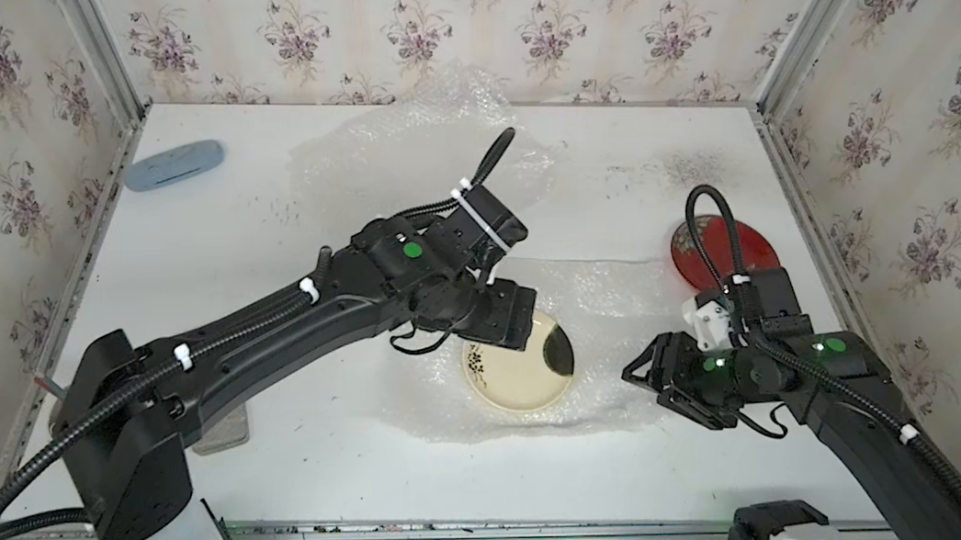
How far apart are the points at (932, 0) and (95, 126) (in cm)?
127.4
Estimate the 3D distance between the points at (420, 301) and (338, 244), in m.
0.51
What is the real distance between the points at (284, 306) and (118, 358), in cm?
11.1
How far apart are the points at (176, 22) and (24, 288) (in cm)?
47.4
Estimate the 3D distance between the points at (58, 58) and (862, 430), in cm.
110.7
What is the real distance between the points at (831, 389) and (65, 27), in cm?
111.5
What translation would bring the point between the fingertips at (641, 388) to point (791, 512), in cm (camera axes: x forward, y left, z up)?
-13.9, -10.6, -7.9
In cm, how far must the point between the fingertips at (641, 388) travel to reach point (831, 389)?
28.7
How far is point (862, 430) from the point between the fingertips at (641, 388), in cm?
30.9
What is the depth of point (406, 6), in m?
1.12
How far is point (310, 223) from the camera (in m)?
1.06
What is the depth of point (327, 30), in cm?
114.4
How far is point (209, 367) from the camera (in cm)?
44.6
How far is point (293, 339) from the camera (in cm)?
47.5
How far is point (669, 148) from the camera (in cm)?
117.1
